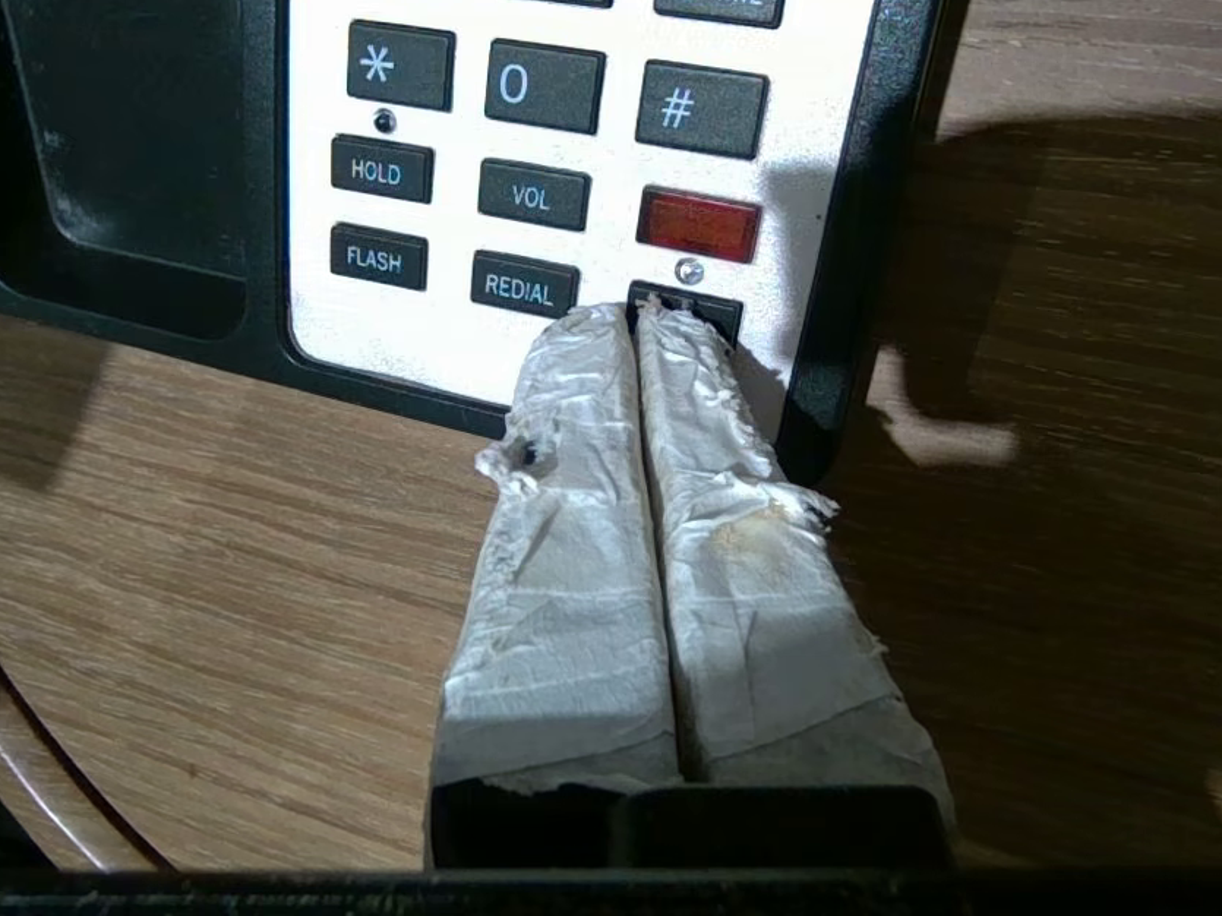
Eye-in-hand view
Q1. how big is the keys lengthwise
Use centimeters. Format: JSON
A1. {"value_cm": 1.4}

